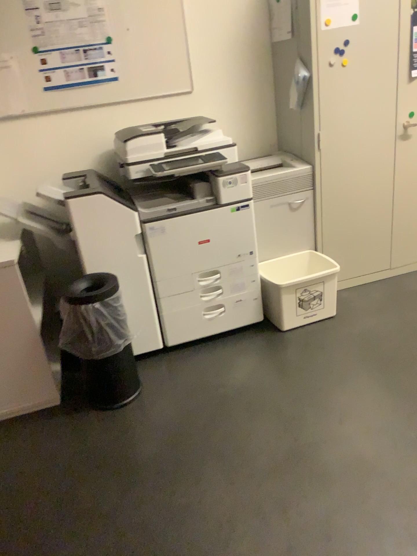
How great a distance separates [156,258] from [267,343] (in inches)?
30.1

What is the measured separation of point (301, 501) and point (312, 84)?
195 cm

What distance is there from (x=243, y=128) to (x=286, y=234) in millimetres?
742

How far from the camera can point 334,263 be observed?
9.28 ft

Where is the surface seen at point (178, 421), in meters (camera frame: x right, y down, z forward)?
(-0.13, 0.66, 2.02)

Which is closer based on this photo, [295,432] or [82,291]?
[295,432]

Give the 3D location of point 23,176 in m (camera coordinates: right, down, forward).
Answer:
(-1.05, -0.55, 2.63)

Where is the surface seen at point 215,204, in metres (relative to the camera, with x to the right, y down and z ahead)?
(0.04, -0.34, 2.28)

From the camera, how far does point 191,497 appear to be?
1.66m

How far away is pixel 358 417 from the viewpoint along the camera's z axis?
1.90 meters

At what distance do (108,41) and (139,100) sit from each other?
334 millimetres

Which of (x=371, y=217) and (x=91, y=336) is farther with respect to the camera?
(x=371, y=217)

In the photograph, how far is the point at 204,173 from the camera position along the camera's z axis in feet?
7.55

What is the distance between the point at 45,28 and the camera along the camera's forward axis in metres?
2.38

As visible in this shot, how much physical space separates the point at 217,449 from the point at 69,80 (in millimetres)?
2031

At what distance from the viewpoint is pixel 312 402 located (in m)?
2.03

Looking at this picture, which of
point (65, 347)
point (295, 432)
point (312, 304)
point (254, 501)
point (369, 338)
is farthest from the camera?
point (312, 304)

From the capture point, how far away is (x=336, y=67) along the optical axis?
94.6 inches

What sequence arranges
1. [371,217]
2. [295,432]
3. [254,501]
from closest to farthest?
[254,501]
[295,432]
[371,217]

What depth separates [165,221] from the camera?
7.31ft

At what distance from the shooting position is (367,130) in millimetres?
2566

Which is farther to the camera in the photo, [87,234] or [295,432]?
[87,234]

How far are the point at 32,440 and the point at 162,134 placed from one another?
1571 mm
